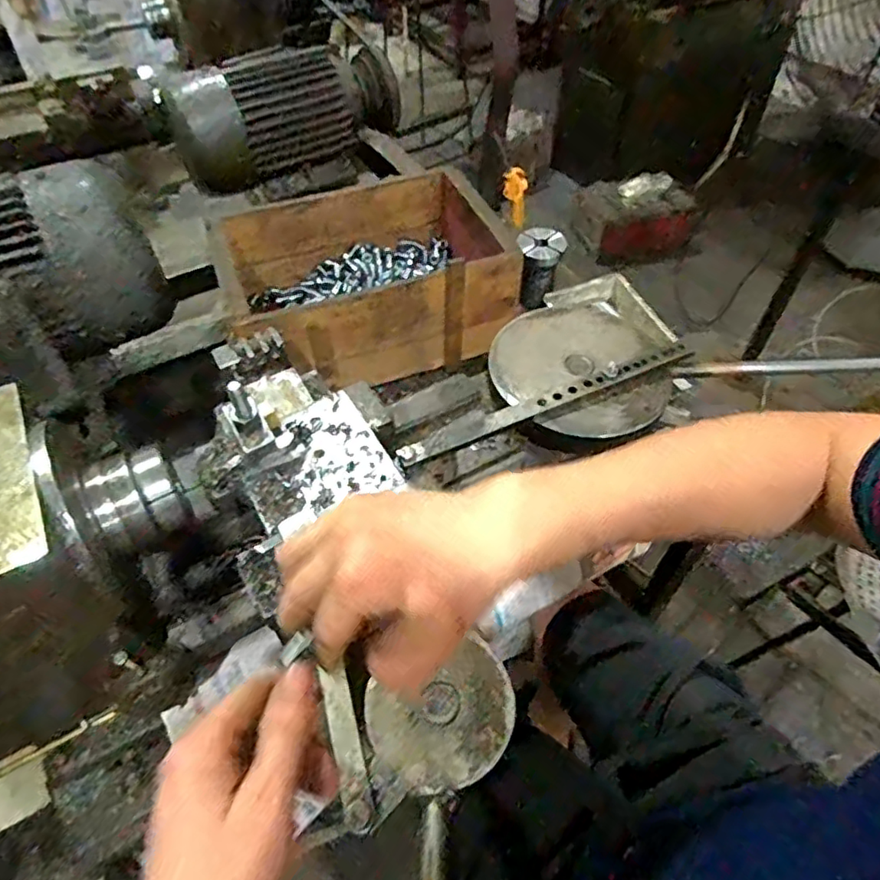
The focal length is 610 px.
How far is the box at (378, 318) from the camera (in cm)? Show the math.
Opposite edges: (232, 316), (521, 253)
Actual span ≈ 39.3 cm
Span in the image = sqrt((521 - 232)^2 + (316 - 253)^2) = 296 px
Depth = focal length * actual span / span in the image = 610 * 39.3 / 296 = 81.0 cm
